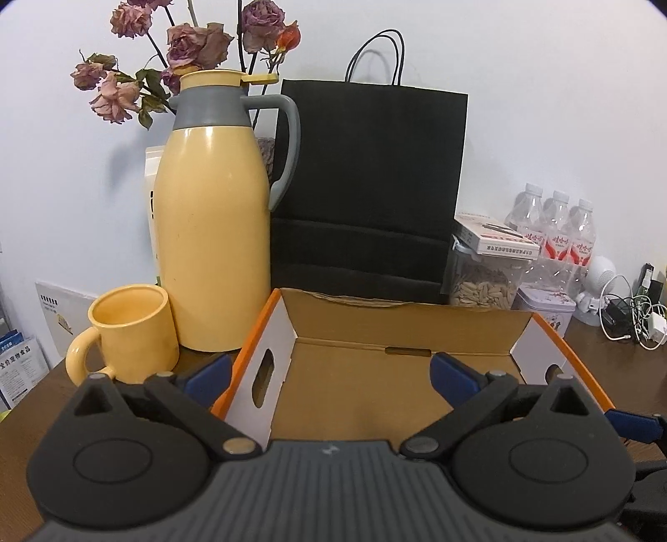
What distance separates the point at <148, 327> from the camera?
26.6 centimetres.
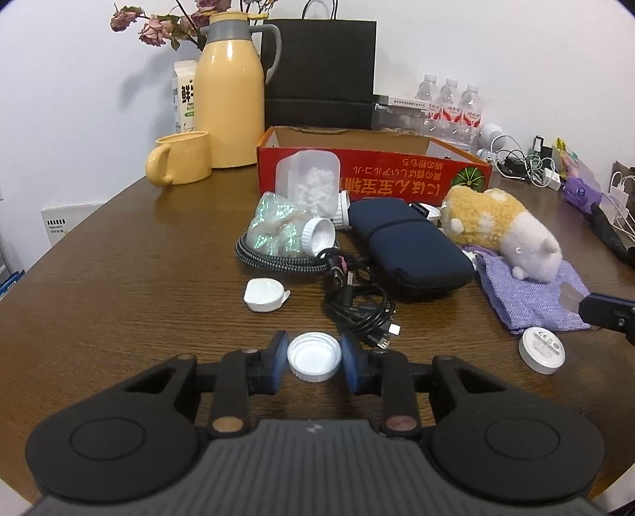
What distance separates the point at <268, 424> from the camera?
6.2 centimetres.
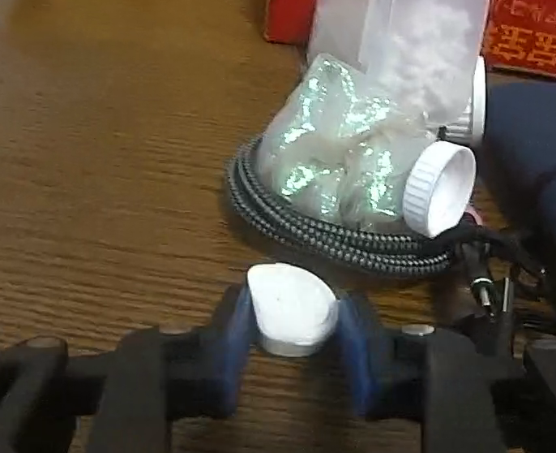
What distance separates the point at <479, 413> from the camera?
8.0 centimetres.
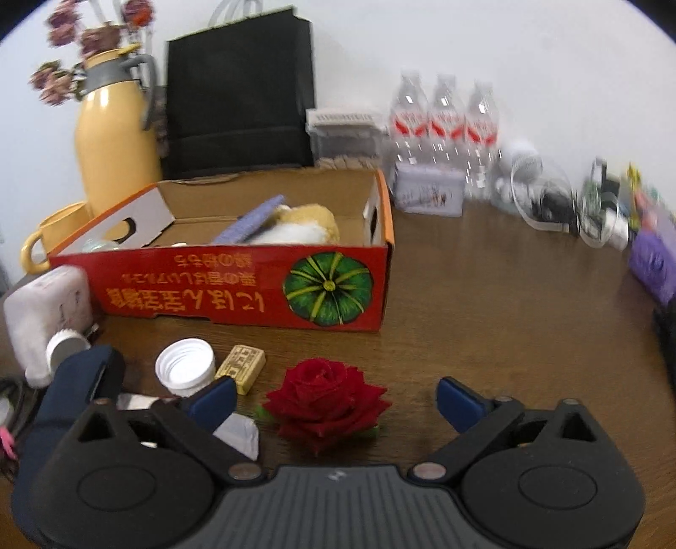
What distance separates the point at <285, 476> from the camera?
5.6 centimetres.
